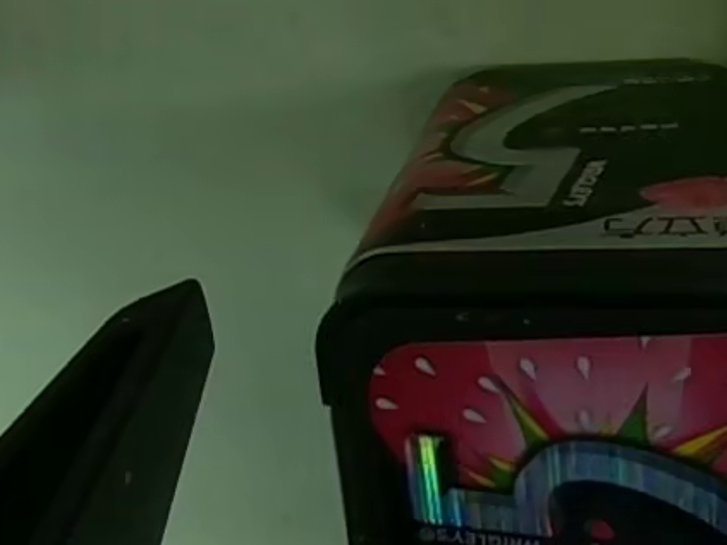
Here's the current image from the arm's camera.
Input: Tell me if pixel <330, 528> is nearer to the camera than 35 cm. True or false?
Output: true
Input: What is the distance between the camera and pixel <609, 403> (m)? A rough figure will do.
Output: Somewhere near 0.09 m.
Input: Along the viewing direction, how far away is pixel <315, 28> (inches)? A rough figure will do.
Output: Close to 7 in.
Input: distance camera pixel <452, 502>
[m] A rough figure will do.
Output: The depth is 0.09 m.
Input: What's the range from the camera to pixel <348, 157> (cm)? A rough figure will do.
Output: That's 17 cm.
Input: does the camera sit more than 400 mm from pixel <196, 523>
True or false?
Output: false
